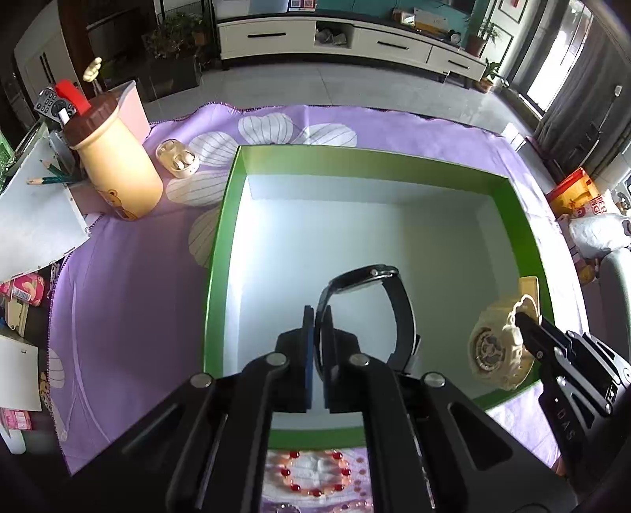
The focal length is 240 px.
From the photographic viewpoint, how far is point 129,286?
0.618 feet

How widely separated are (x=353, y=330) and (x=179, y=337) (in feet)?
0.491

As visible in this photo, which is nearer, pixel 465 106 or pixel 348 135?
pixel 348 135

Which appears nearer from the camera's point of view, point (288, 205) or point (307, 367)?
point (307, 367)

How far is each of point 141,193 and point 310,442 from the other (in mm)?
267

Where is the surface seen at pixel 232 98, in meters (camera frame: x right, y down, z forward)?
(-0.453, -0.822, 1.069)

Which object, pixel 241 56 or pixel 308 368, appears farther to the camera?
pixel 241 56

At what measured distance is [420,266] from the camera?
221 mm

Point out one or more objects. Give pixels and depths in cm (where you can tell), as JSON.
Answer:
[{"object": "black watch", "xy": [394, 299], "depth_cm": 12.4}, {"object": "red bead bracelet", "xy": [316, 474]}, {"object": "green box", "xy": [225, 220], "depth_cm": 15.3}, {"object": "brown lid", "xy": [96, 120]}, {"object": "open earbud case", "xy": [178, 157], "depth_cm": 24.3}]

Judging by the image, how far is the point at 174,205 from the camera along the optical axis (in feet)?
0.761

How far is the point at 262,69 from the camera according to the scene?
123.7cm

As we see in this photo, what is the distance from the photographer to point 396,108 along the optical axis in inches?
44.61

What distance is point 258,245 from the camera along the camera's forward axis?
0.218m

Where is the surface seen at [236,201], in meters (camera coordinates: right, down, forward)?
(-0.062, -0.039, 0.180)

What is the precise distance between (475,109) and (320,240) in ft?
6.533

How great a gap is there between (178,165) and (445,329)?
0.332 m

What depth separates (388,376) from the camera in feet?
0.221

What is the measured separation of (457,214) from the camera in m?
0.253
